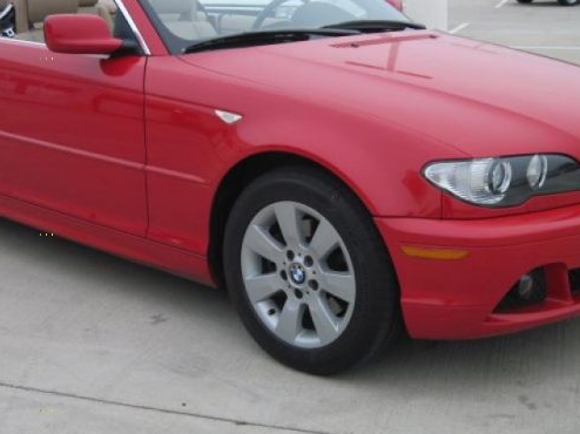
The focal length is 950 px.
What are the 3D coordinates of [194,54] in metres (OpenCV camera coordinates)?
(-0.39, -0.66, 3.78)

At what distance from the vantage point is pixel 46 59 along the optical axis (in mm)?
4171

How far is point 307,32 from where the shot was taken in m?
4.09

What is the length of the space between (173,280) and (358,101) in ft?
5.26

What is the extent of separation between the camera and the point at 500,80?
3636 mm

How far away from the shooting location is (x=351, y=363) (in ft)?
11.0

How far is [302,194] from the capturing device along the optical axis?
3.29 m

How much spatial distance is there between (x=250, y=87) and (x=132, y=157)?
651 mm

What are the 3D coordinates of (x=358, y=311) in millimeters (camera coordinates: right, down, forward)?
(233, 321, 3235)

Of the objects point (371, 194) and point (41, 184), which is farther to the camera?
point (41, 184)

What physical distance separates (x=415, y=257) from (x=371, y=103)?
564mm

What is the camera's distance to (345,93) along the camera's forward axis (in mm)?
3327

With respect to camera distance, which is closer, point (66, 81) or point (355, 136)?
point (355, 136)

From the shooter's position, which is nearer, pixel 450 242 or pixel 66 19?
pixel 450 242

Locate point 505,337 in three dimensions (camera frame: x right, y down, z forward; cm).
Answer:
(86, 48, 380)

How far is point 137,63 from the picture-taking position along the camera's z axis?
383cm

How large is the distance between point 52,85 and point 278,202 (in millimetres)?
1354

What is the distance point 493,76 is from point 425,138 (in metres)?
0.74

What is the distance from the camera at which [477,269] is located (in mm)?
3044

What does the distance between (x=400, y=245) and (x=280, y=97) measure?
720 millimetres

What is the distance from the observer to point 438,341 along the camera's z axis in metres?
3.77
